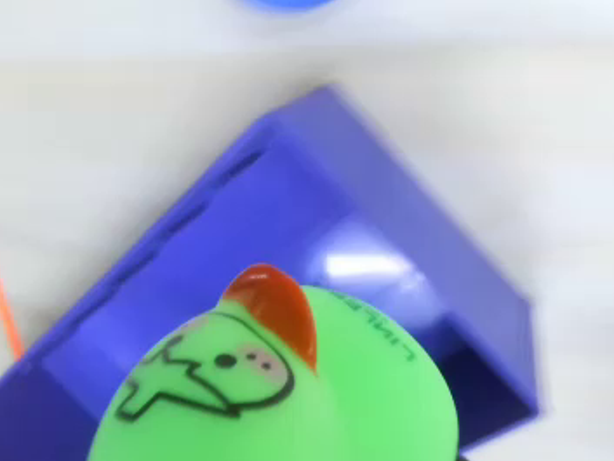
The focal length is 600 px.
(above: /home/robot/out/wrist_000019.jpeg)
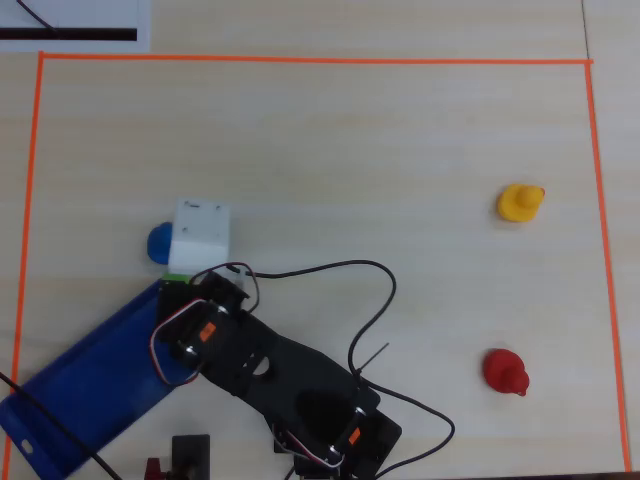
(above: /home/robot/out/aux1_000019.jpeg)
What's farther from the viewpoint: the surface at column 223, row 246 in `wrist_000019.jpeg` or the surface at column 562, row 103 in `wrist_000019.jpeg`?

the surface at column 223, row 246 in `wrist_000019.jpeg`

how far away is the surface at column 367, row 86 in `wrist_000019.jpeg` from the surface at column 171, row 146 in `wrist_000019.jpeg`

3.3 inches

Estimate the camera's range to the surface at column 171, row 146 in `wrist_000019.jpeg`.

9.8 inches

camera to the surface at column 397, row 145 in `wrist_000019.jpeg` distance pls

8.6 inches

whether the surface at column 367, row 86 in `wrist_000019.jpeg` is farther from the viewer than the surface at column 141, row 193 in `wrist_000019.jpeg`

nope

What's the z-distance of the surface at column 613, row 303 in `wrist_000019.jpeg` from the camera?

8.0 inches

